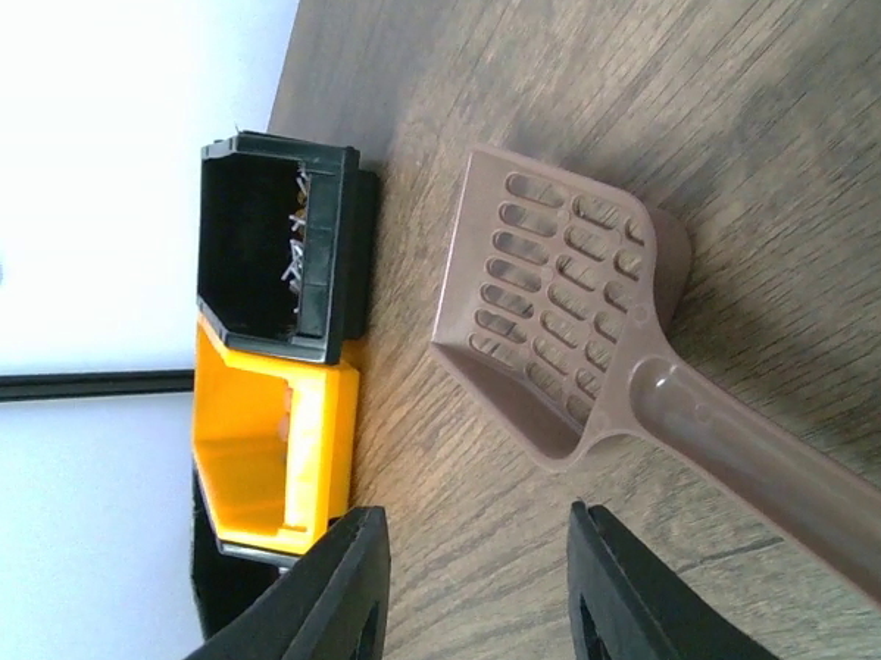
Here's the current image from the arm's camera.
Operator: the depth at the brown slotted scoop? Roughly is fine.
Robot: The brown slotted scoop sits about 8 inches away.
Operator: Should the TCP slide left or right to align with the brown slotted scoop?
Robot: Right for the brown slotted scoop.
